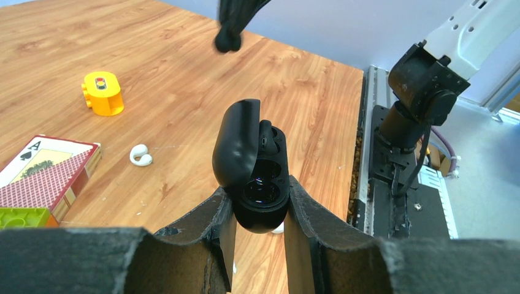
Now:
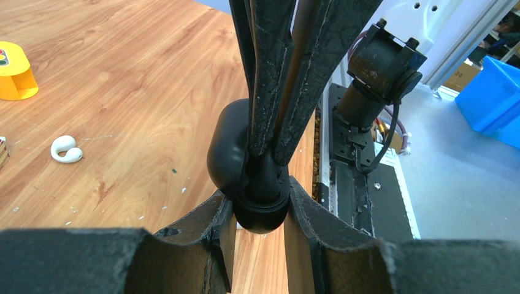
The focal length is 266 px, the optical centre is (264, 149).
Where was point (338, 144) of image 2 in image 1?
[378, 164]
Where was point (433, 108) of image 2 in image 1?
[491, 131]
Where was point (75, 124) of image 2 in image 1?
[147, 136]
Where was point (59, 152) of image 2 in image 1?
[135, 157]
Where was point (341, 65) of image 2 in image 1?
[387, 86]
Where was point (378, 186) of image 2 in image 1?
[418, 207]
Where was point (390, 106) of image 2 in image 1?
[438, 129]
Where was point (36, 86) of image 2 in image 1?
[122, 105]
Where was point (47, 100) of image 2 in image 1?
[129, 116]
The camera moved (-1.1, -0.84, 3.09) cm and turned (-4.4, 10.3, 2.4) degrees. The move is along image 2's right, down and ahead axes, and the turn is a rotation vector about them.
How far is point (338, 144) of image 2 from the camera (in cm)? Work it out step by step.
Same point in image 1: (378, 164)
Lens distortion: small
Corrected for the turn = (378, 164) rotated by (4.4, -10.3, -2.4) degrees = (325, 140)
Disparity in x = 325 - 338 = -13 px
Pixels from centre = 325 - 264 = 61 px
Depth = (focal length * move right - pixels from centre * move ahead) / disparity = (266 * (-1.1) - 61 * 3.09) / (-13) = (-292.6 - 188.49) / (-13) = -481.09 / (-13) = 37.0 cm
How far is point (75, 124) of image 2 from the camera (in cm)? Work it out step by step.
Same point in image 1: (147, 136)
Lens distortion: small
Corrected for the turn = (147, 136) rotated by (4.4, -10.3, -2.4) degrees = (82, 119)
Disparity in x = 82 - 75 = 7 px, too small to triangulate
Estimated depth: about 27.8 cm
